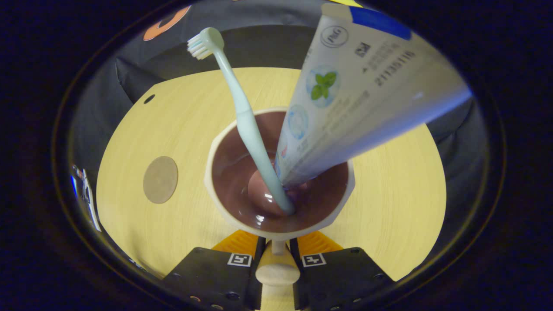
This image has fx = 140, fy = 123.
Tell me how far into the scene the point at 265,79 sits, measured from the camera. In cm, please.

28.6cm

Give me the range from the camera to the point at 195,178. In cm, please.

17.6cm

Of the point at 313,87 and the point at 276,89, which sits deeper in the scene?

The point at 276,89

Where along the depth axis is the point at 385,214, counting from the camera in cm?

14.8cm

